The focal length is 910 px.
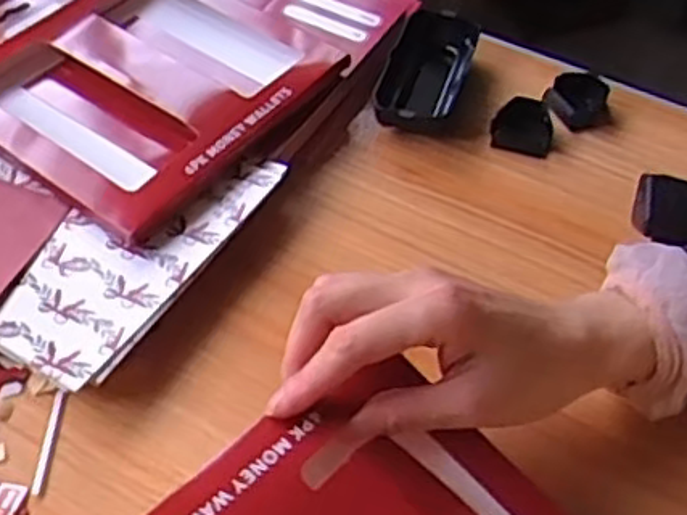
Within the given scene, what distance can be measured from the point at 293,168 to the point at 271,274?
80mm

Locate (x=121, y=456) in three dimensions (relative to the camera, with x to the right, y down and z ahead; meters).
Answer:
(-0.110, 0.098, 0.451)

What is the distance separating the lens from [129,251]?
0.502m

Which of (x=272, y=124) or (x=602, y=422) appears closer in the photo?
(x=602, y=422)

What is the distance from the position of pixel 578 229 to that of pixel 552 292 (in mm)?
54

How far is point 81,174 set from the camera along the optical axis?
515mm

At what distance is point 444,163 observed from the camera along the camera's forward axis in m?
0.578

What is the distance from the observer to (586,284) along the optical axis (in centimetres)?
51.9

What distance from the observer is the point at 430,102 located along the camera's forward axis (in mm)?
668

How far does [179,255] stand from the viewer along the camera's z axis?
1.651ft

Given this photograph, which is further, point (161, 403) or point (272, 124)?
point (272, 124)

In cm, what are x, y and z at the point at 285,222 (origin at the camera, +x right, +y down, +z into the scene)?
(-3.5, -2.1, 55.3)

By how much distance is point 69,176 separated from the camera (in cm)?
51.5

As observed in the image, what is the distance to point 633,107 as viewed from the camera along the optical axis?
612 millimetres

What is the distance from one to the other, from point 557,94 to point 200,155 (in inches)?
9.53

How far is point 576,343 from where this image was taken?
40.0 cm

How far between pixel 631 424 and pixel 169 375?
0.240 m

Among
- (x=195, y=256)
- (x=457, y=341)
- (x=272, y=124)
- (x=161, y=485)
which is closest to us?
(x=457, y=341)

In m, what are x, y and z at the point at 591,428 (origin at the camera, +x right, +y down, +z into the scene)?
(0.126, 0.087, 0.459)

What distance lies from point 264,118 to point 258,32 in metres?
0.101

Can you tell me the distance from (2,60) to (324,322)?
0.346 meters

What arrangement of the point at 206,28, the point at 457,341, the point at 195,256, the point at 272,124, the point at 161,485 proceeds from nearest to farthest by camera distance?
1. the point at 457,341
2. the point at 161,485
3. the point at 195,256
4. the point at 272,124
5. the point at 206,28

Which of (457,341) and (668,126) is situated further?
(668,126)
